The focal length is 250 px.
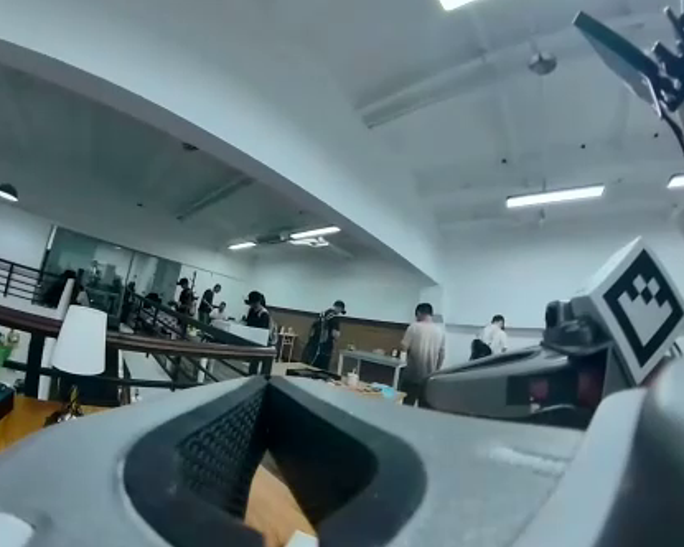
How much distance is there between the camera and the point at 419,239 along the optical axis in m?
3.750

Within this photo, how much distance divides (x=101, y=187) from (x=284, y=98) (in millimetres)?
5013

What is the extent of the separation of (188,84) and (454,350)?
5081mm

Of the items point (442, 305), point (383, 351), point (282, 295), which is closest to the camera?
point (442, 305)

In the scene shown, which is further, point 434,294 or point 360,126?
point 434,294

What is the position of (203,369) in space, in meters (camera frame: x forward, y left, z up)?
(2.043, 1.260, -0.953)

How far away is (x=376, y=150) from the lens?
282.5 cm

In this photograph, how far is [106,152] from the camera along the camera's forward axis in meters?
2.806

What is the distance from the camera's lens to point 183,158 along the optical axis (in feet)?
10.943

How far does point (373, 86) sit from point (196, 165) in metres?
3.095

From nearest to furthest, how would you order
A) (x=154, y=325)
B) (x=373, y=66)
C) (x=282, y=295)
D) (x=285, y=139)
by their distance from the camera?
(x=285, y=139) → (x=373, y=66) → (x=154, y=325) → (x=282, y=295)

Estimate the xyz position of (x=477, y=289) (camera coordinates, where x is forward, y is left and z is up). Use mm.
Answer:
(4412, -2392, -287)

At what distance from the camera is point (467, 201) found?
14.263ft

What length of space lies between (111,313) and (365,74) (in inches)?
257.42

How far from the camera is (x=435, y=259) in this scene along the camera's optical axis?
175.07 inches

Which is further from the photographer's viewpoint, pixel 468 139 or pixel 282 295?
pixel 282 295

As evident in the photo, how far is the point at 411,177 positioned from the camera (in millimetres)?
3696

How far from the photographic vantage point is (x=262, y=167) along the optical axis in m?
1.470

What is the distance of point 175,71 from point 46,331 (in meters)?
1.515

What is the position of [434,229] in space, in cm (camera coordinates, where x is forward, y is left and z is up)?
(453.0, -167.1, 75.9)

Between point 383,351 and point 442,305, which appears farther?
point 383,351

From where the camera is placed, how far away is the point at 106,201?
11.943 ft

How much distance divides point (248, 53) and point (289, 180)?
105.7 cm
